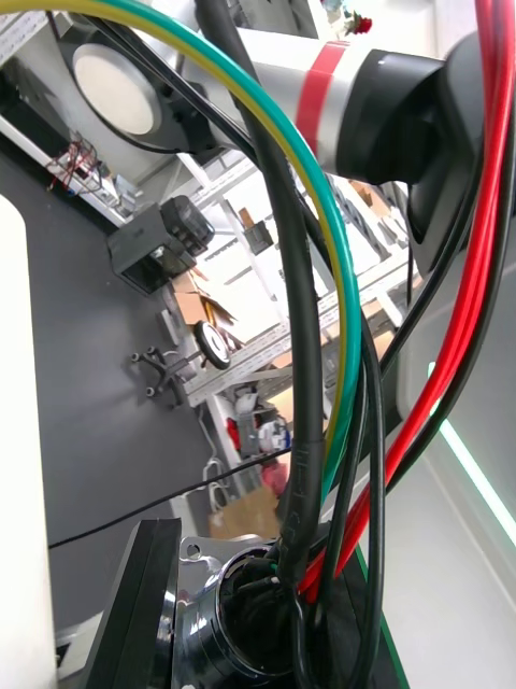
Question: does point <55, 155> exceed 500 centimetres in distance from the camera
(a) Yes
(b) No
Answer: (b)

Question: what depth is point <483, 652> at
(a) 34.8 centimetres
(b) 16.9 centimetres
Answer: (b)

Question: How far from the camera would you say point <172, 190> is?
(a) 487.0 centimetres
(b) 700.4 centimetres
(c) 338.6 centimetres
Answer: (c)

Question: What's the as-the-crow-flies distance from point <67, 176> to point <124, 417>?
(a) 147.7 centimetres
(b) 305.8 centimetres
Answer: (a)

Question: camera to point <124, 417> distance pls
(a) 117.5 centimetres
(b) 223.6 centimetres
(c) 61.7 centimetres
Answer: (b)

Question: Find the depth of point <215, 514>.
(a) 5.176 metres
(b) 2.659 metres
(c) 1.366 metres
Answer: (b)

